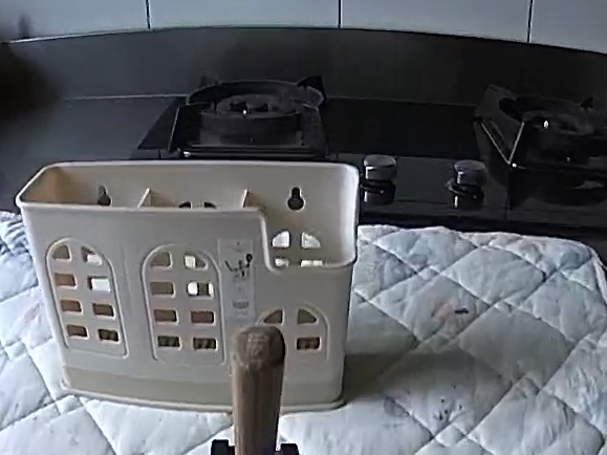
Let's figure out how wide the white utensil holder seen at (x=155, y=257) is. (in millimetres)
I'd estimate 187 mm.

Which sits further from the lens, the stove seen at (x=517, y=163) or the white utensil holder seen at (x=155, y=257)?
The stove is more distant.

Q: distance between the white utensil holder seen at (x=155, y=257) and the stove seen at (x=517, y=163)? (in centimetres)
61.0 cm or so.

